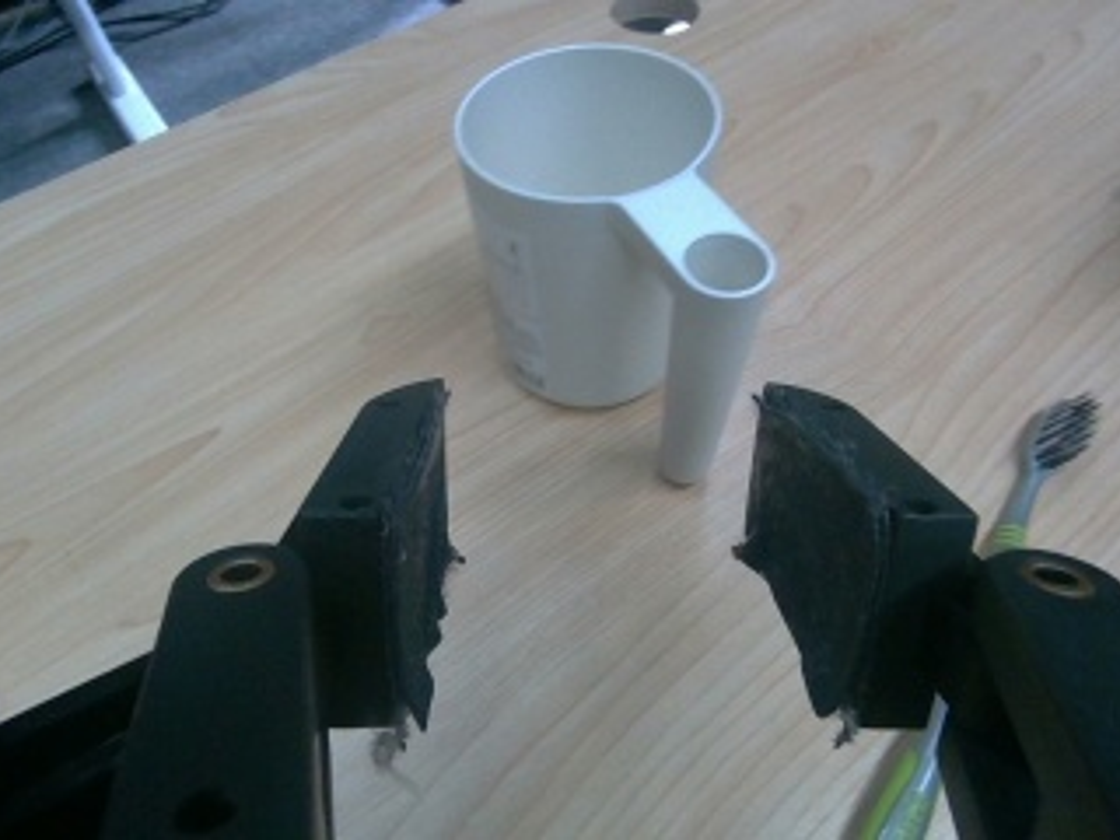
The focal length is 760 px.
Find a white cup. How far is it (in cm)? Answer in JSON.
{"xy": [610, 299], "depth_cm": 22.0}
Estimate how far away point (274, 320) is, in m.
0.31
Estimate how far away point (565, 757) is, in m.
0.21
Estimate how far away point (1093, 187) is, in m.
0.32
